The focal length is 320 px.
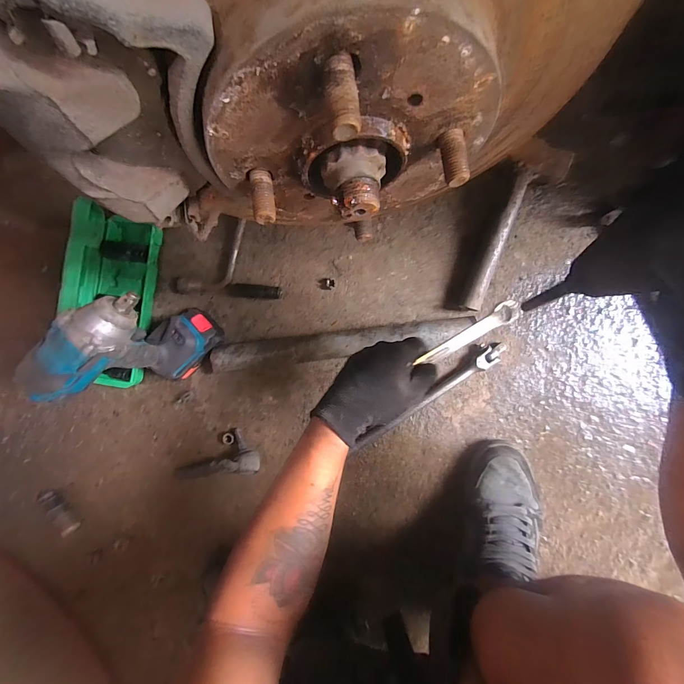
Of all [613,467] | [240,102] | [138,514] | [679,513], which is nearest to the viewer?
[240,102]

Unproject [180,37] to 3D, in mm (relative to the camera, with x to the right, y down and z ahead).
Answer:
(-54, -101, 106)

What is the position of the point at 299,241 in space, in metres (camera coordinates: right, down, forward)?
(-0.070, -0.166, 0.532)

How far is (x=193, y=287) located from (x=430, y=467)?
49.7 centimetres

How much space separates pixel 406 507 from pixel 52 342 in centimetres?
52.3

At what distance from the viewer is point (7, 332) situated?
668mm

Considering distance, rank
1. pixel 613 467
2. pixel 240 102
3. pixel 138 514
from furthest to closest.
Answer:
pixel 138 514 > pixel 613 467 > pixel 240 102

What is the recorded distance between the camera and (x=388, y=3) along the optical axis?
9.8 centimetres

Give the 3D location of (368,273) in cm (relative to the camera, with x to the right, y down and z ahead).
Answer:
(4.4, -11.6, 54.3)

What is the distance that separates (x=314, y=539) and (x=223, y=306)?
1.328ft

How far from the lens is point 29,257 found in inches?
26.25

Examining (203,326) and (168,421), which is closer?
(203,326)

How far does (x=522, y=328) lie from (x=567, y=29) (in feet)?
1.377

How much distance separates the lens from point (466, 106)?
14.3 cm

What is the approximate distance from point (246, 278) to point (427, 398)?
0.362 m

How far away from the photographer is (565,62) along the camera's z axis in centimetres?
15.9

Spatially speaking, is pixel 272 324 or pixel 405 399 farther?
pixel 272 324

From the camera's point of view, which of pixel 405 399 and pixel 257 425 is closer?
pixel 405 399

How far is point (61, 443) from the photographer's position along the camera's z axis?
0.589 meters

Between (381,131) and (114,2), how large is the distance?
3.84 inches

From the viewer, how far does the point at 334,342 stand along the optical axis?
1.640ft

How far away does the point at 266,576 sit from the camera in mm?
273

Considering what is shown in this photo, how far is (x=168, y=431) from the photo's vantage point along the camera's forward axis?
22.38 inches
